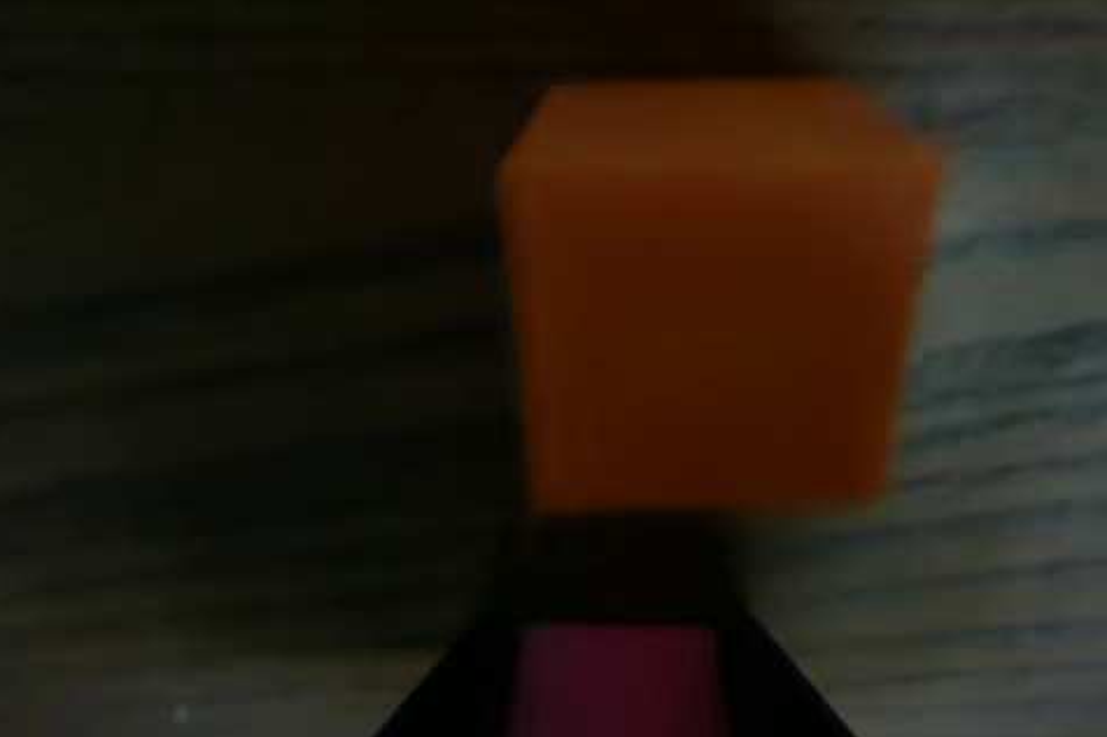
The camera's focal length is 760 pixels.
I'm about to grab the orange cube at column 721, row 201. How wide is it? 26 mm.
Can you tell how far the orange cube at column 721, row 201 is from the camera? 46 mm.
